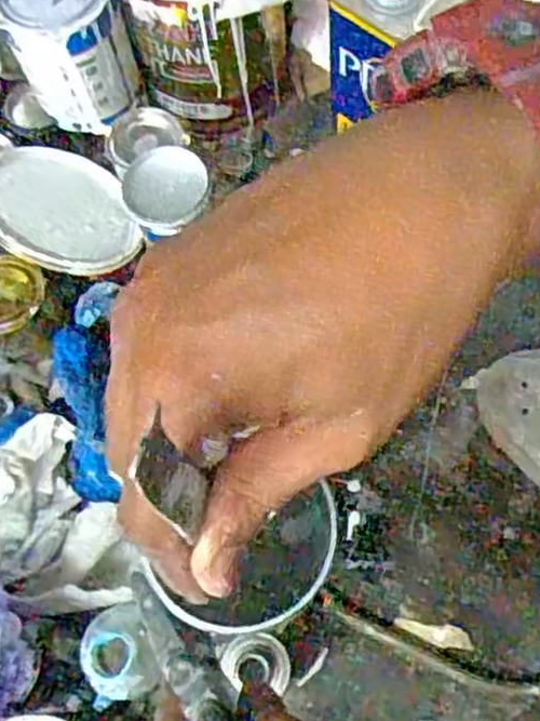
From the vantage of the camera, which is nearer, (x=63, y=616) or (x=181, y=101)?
(x=63, y=616)

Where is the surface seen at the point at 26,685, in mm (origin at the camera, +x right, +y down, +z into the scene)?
(-177, 237, 600)

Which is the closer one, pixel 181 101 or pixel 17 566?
pixel 17 566

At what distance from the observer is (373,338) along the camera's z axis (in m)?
0.195

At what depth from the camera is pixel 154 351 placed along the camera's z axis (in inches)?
7.86

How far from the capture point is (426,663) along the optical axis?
67.9 centimetres

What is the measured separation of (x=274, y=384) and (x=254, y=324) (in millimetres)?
16

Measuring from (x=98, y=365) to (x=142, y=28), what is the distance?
31.1cm

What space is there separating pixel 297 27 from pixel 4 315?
435mm

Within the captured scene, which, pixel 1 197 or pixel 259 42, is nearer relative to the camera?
pixel 1 197

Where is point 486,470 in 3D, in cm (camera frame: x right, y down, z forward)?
(20.2, 10.2, 73.3)

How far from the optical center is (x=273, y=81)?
33.73 inches

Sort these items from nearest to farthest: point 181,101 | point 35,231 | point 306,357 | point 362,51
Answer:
point 306,357 < point 362,51 < point 35,231 < point 181,101

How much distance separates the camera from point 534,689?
664mm

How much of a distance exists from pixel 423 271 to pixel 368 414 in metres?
0.040

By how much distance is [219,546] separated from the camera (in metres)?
0.231

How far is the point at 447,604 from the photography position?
705mm

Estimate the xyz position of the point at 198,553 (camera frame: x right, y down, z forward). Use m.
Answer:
(-0.020, 0.055, 0.229)

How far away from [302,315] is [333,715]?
0.575 meters

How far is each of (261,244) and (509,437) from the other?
0.572 meters

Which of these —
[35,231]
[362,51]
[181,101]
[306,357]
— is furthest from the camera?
[181,101]

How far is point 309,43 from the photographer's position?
839 millimetres

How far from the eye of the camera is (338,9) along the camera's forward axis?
0.614 metres
